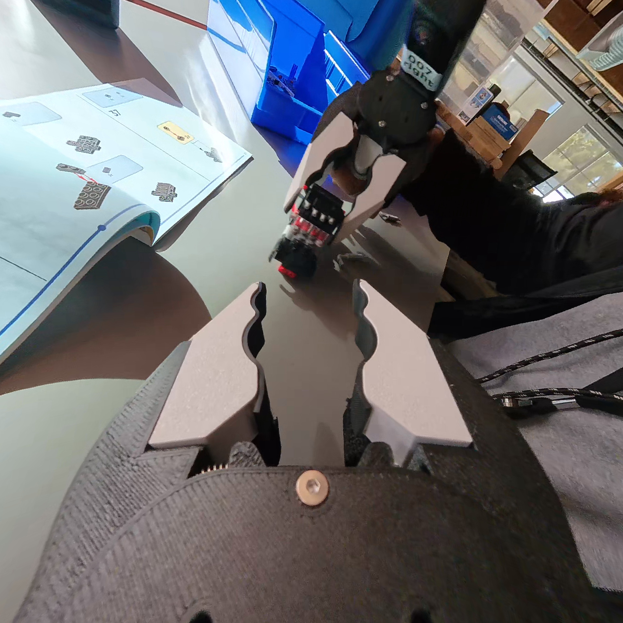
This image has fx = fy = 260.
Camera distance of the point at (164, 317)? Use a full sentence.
Looking through the camera, the point at (164, 317) is about 15.6 centimetres away.
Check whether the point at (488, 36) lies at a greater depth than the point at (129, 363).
yes
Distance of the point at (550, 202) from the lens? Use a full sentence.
Measured from the camera, the point at (550, 202) is 36.2 centimetres away.
